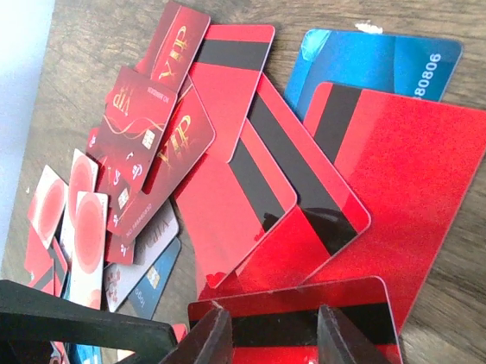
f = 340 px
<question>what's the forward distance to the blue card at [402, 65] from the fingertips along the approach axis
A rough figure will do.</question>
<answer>3 cm.</answer>
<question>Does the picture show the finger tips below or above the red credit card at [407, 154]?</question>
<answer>Below.</answer>
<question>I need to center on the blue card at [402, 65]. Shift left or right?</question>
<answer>Right.</answer>
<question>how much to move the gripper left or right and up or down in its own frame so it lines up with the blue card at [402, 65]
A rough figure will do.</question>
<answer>Right: 3 cm, up: 7 cm.</answer>
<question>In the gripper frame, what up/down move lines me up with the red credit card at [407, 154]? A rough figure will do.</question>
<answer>Up: 5 cm.</answer>
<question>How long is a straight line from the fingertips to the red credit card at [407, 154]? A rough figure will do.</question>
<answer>6 cm.</answer>
